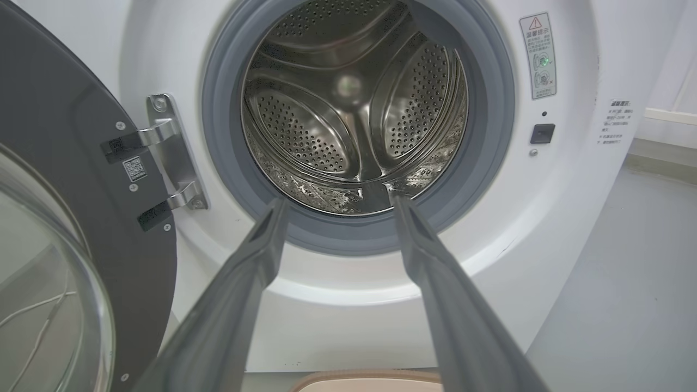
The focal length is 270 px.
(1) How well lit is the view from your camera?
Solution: Bright and evenly lit.
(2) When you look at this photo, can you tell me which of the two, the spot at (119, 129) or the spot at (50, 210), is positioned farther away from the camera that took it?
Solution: The spot at (119, 129)
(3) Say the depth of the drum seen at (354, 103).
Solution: 65.6 cm
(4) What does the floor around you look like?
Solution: It is a plain, smooth grey floor.
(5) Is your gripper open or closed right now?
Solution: It's open.
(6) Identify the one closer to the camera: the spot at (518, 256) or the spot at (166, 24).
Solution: The spot at (166, 24)
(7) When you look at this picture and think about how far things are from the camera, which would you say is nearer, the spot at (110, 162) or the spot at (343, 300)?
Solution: The spot at (110, 162)
